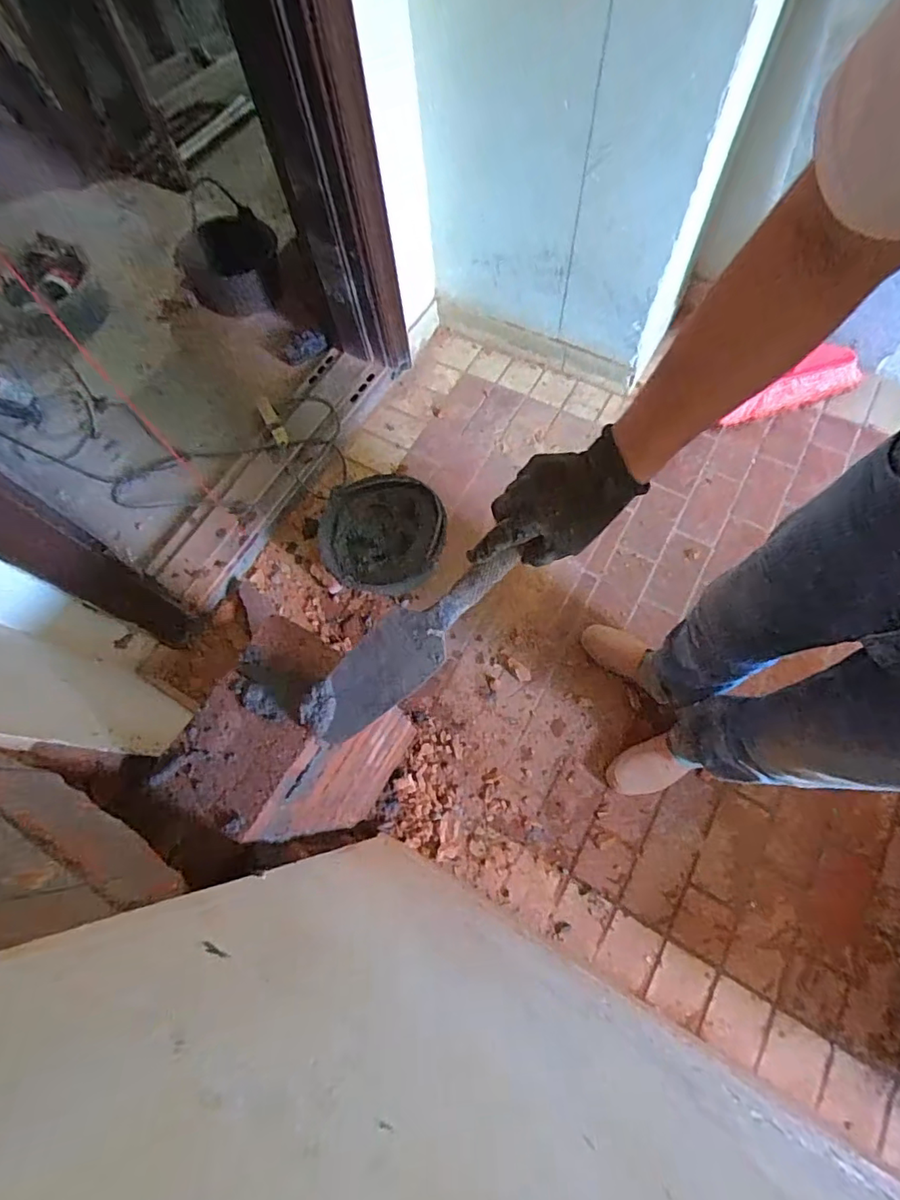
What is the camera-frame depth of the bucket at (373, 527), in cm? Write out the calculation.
Edges: (316, 536), (446, 536)
True span across the line of sight ≈ 30.6 cm
Span in pixels = 446 - 316 = 130 px
Focal length ≈ 530 px
Distance = focal length * true span / span in pixels = 530 * 30.6 / 130 = 124.8 cm
